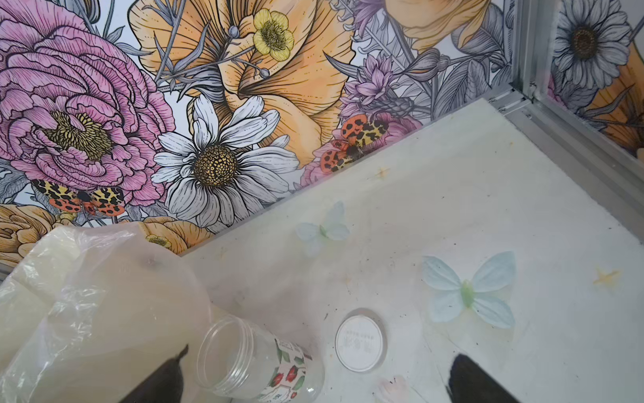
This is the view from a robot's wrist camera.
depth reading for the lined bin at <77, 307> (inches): 8.0
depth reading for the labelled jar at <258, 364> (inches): 9.4
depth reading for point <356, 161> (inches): 21.9
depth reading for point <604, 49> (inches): 13.8
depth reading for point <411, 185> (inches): 17.9
